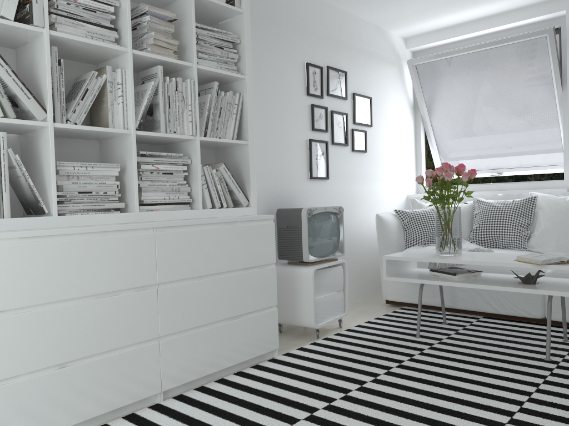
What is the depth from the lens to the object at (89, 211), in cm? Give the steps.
Edge pixels: (57, 212), (120, 210)
Physical span across the view: about 28.2 cm
Span in pixels = sqrt((120 - 57)^2 + (212 - 210)^2) = 63 px
Focal length: about 490 px
Depth = focal length * physical span / span in pixels = 490 * 28.2 / 63 = 219.3 cm
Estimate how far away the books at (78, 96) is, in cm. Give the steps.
Edge pixels: (93, 70), (66, 122)
Physical span across the view: about 26.1 cm
Span in pixels = sqrt((93 - 66)^2 + (122 - 70)^2) = 59 px
Depth = focal length * physical span / span in pixels = 490 * 26.1 / 59 = 216.8 cm
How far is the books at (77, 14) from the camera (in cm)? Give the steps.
Edge pixels: (49, 5), (109, 22)
Physical span across the view: about 28.0 cm
Span in pixels = sqrt((109 - 49)^2 + (22 - 5)^2) = 62 px
Depth = focal length * physical span / span in pixels = 490 * 28.0 / 62 = 221.3 cm
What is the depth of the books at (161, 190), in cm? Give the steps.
Edge pixels: (138, 189), (190, 189)
Physical span across the view: about 27.0 cm
Span in pixels = 190 - 138 = 52 px
Depth = focal length * physical span / span in pixels = 490 * 27.0 / 52 = 254.4 cm
